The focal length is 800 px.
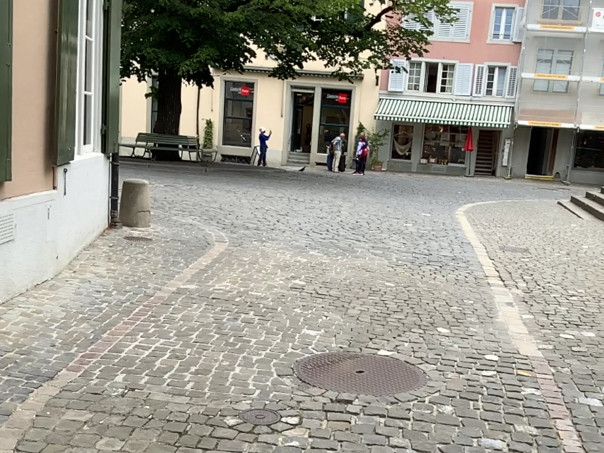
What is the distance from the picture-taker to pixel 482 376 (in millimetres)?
4368

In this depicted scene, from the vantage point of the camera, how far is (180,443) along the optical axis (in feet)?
10.6

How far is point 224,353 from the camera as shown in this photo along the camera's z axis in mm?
4442

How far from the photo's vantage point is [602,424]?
3.76 metres

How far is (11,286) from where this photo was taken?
16.0ft

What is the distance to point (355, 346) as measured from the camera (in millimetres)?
4751

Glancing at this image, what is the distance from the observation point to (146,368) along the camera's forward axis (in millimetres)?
4090

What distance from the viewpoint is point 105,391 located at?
3.72 metres

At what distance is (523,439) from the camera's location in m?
3.50
